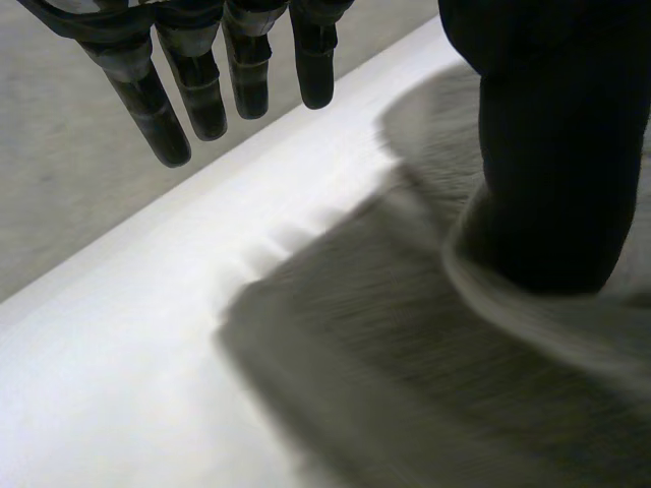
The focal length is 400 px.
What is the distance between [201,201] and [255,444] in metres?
0.339

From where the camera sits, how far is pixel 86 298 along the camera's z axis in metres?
0.358

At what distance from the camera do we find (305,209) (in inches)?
10.84

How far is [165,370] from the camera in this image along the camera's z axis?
0.649 ft

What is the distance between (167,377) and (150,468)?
48mm

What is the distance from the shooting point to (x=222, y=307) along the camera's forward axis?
221mm

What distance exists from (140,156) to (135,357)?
422 millimetres

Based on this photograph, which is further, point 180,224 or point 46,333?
point 180,224

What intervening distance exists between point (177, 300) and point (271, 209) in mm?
97

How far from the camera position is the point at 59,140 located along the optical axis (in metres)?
0.516

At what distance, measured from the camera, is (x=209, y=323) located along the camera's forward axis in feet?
0.702

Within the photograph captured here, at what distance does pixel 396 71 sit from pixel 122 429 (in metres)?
0.485

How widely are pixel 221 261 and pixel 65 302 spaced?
0.696ft

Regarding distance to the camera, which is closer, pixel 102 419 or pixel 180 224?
pixel 102 419

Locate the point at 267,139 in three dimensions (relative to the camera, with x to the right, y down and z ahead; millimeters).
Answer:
(-81, -146, 541)

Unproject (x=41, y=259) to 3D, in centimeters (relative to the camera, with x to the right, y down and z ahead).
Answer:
(-38.9, 1.7, 54.0)

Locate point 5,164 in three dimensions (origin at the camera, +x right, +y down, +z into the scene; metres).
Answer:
(-0.403, -0.105, 0.497)

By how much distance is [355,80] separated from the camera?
58.8 centimetres

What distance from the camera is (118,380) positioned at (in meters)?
0.212

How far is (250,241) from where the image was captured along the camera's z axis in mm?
278

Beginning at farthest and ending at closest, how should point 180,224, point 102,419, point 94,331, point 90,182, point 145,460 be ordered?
point 90,182 > point 180,224 > point 94,331 > point 102,419 > point 145,460

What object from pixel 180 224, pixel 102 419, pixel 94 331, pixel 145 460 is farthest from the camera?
pixel 180 224

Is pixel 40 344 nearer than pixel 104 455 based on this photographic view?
No
